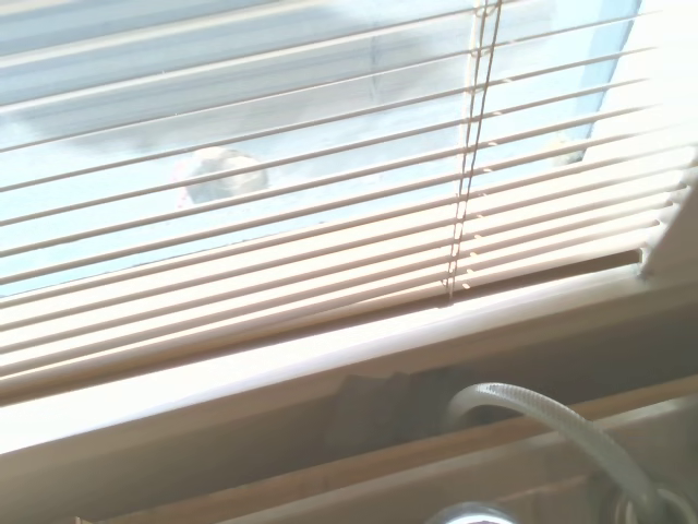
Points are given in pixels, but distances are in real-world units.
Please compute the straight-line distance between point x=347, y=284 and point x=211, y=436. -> 181 mm.
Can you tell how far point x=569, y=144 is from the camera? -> 365 mm.
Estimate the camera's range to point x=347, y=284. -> 413 mm.
